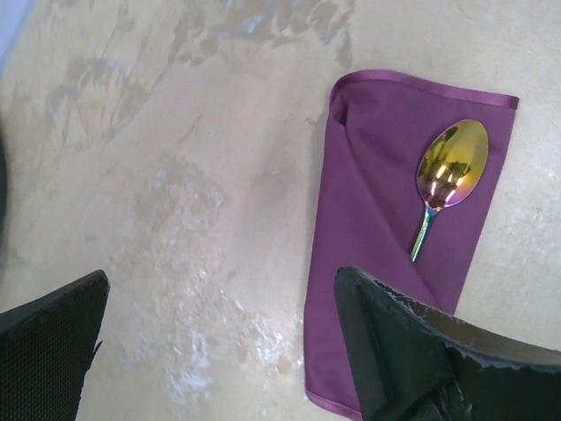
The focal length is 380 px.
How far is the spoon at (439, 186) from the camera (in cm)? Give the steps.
Real size ~ 3.9 cm
Opposite edges: (418, 169), (459, 202)
Size in pixels = sqrt((459 - 418)**2 + (202 - 169)**2) = 53 px
Depth = focal length * real size / size in pixels = 380 * 3.9 / 53 = 28.0 cm
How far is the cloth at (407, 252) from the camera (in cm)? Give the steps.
Real size ~ 11.9 cm
Opposite edges: (314, 233), (469, 265)
Size in pixels = sqrt((469 - 314)**2 + (265 - 233)**2) = 158 px
Depth = focal length * real size / size in pixels = 380 * 11.9 / 158 = 28.6 cm
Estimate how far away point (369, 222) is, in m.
0.28
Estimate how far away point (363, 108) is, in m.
0.28
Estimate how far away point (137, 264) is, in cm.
35.7
